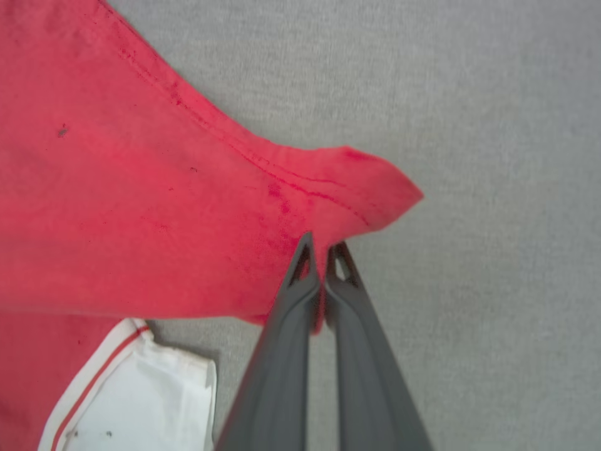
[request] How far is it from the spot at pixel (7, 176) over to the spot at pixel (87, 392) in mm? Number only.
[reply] 151
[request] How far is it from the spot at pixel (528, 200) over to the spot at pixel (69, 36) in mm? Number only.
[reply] 335
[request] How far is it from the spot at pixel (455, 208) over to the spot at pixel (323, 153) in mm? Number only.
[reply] 94
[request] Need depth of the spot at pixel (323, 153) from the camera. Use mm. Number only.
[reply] 196
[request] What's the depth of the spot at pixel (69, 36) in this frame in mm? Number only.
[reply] 211
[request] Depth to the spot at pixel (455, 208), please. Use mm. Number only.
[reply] 196
